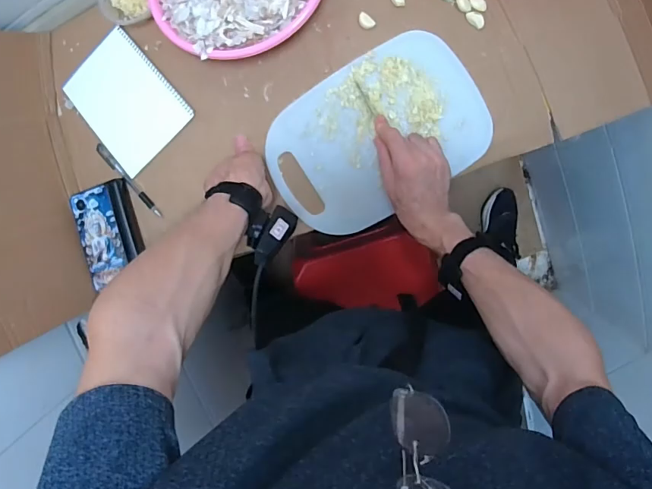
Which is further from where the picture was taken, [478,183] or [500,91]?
[478,183]

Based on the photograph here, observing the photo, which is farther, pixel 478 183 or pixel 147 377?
pixel 478 183

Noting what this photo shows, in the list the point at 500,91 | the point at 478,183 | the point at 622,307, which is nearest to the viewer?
the point at 500,91

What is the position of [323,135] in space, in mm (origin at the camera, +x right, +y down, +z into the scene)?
(-3, -151, 641)

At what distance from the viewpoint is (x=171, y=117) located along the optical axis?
646 mm

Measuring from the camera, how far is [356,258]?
103.8 centimetres

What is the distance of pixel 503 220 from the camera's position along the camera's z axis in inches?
53.09

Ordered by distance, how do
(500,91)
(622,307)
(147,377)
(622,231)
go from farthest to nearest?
(622,307) → (622,231) → (500,91) → (147,377)

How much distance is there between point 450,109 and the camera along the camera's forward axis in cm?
62.1

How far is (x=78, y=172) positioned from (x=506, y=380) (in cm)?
68.8

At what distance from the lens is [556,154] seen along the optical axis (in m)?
1.131

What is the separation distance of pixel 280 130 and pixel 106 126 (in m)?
0.277

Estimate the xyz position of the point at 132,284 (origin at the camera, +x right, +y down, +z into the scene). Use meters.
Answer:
(-0.149, 0.032, 0.338)

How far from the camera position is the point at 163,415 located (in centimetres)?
26.9

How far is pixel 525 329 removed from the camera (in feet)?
1.429

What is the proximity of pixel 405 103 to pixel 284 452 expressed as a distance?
1.593ft

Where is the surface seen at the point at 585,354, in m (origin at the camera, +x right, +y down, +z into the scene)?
(0.246, 0.105, 0.384)

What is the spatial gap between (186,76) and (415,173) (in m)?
0.362

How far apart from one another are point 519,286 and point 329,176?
0.313 m

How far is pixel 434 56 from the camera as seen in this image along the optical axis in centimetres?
60.7

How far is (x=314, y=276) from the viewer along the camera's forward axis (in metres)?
1.009

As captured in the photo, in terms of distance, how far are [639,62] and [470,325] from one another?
49.4 cm

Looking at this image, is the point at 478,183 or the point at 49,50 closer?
the point at 49,50
